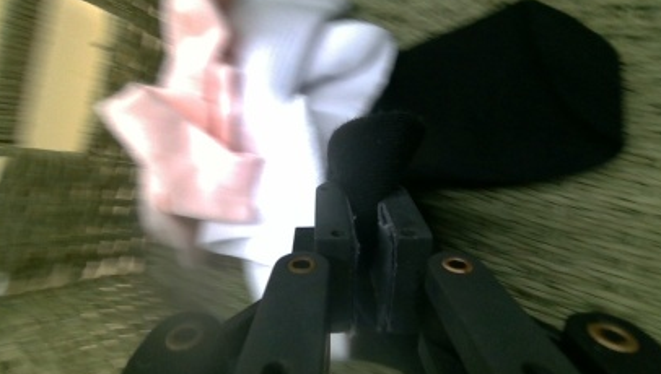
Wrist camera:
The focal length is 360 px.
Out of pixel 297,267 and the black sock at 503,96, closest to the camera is pixel 297,267.
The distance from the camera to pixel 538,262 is 153 mm.
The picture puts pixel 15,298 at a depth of 187 mm.
